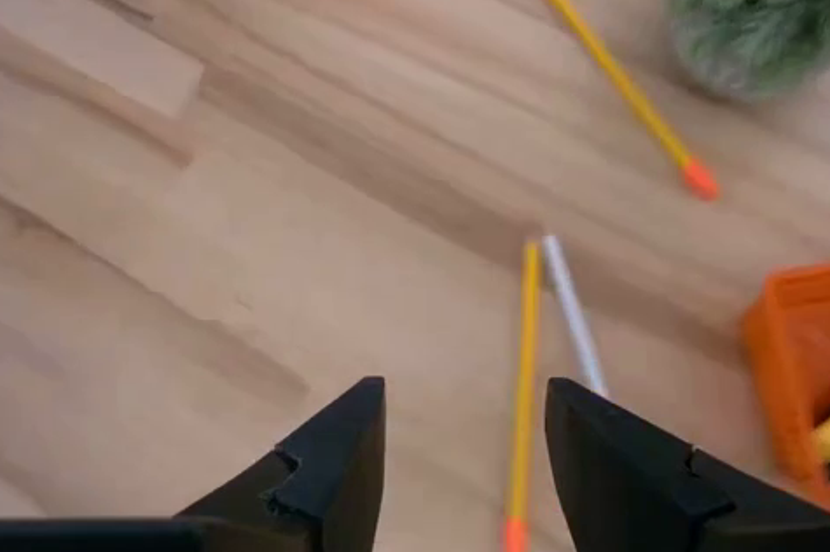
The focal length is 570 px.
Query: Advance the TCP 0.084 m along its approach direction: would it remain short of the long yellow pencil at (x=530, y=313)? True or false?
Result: True
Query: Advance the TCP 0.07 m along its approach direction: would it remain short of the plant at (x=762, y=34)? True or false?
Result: True
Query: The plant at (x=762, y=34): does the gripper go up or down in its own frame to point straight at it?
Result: Up
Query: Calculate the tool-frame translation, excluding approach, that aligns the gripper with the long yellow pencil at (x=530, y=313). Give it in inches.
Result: Right: 2.0 in / down: 2.3 in
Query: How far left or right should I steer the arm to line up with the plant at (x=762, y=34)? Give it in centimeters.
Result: Right: 13.2 cm
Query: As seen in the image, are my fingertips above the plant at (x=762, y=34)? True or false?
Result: False
